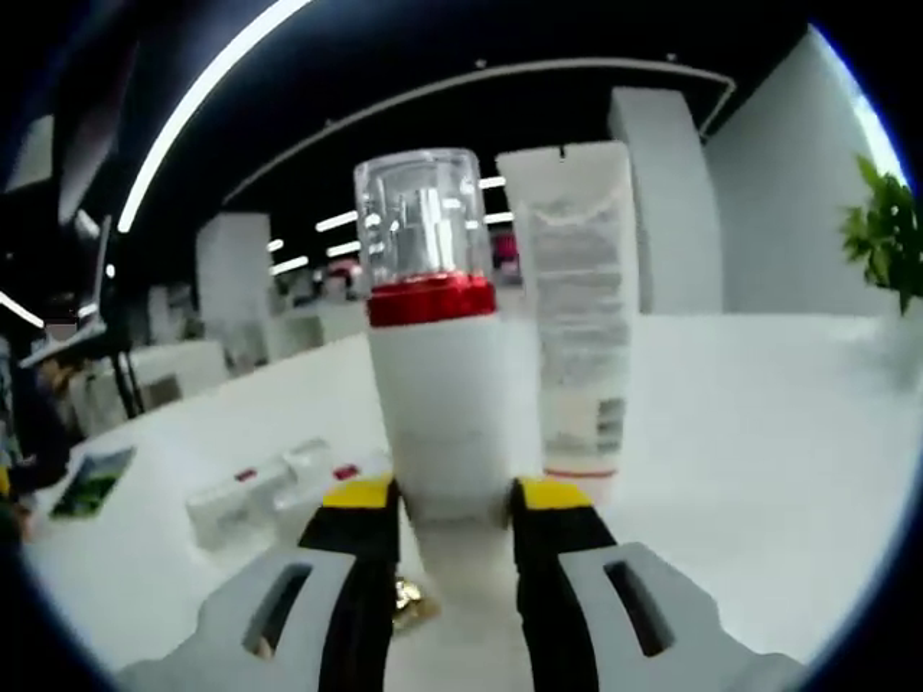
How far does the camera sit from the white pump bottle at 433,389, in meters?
0.084
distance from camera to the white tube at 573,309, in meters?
0.120
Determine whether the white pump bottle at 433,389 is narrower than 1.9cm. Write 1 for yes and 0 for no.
0
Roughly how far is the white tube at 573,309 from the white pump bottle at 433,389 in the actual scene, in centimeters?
7.1
